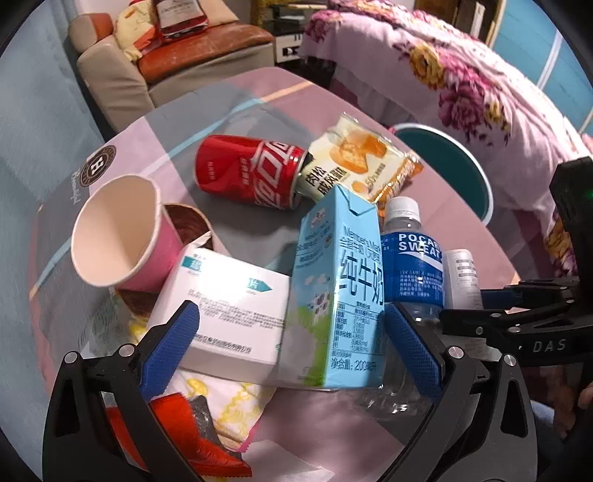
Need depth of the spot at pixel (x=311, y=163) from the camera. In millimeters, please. Somewhere near 183 mm.
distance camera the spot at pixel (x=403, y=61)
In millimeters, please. The depth is 370 mm.
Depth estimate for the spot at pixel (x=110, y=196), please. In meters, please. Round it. The camera is 0.12 m from the spot at pixel (x=110, y=196).
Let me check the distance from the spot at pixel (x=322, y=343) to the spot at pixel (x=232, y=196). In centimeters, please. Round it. Straight line: 15 cm.
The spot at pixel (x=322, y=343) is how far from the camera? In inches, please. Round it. The camera is 4 in from the spot at pixel (x=322, y=343).
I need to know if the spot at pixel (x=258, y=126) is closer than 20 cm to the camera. no
